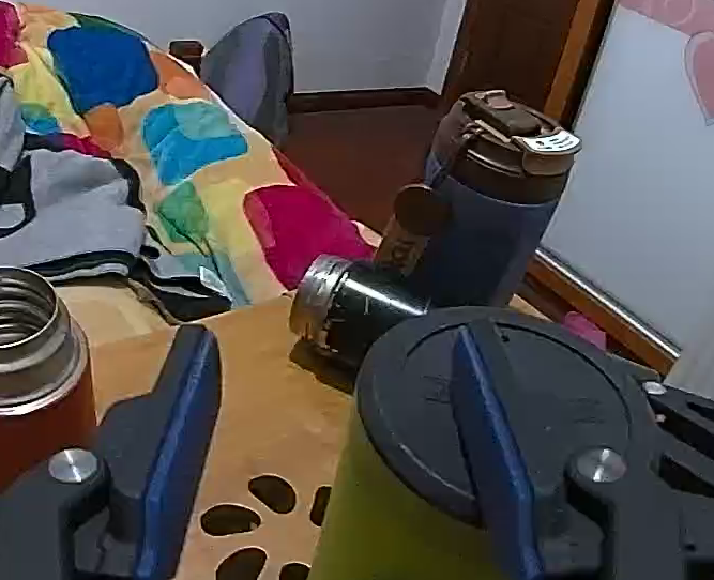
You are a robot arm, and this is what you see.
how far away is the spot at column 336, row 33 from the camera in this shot Around 2.320 m.
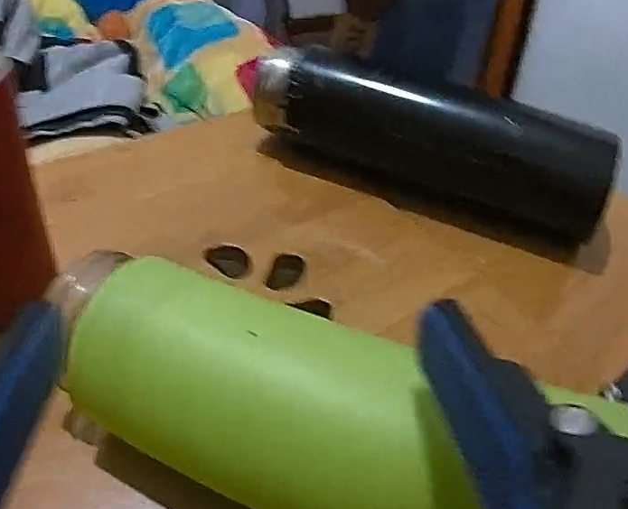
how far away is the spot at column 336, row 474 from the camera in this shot Around 0.130 m.
